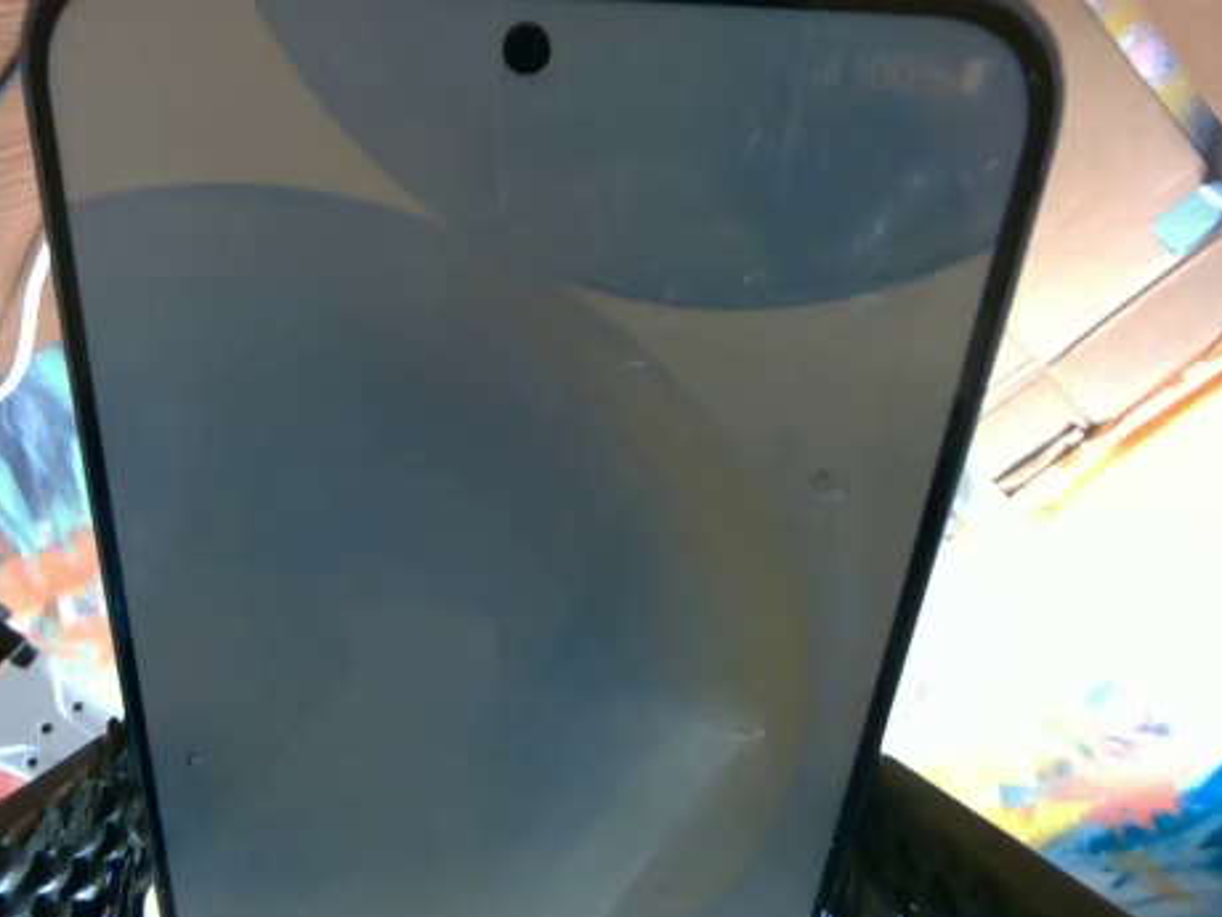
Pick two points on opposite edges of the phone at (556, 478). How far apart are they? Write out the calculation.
True size: about 7.4 cm
Opposite edges: (88, 478), (955, 478)
Size in the image = 955 - 88 = 867 px
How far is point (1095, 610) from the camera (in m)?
1.013
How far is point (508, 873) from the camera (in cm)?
9.3
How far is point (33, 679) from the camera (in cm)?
46.4
